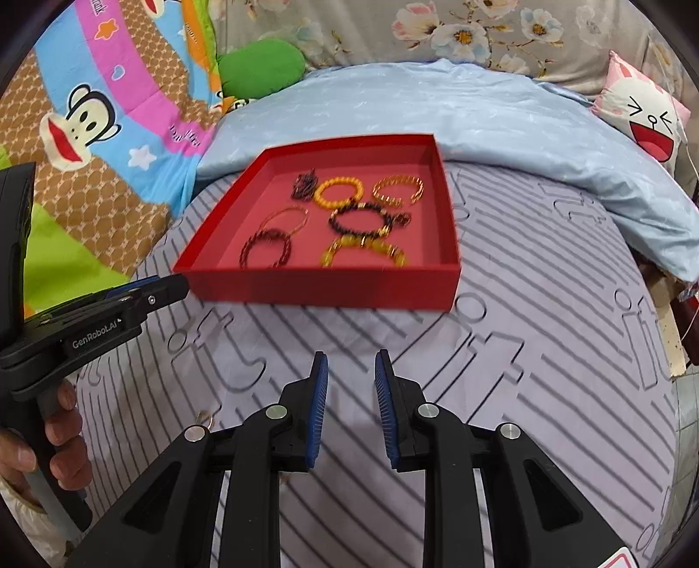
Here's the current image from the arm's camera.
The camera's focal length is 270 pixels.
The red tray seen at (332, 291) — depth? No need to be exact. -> 19 cm
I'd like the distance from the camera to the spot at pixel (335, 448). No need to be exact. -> 15 cm
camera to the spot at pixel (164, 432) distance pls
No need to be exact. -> 17 cm
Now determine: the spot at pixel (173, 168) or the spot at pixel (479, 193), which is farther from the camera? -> The spot at pixel (173, 168)
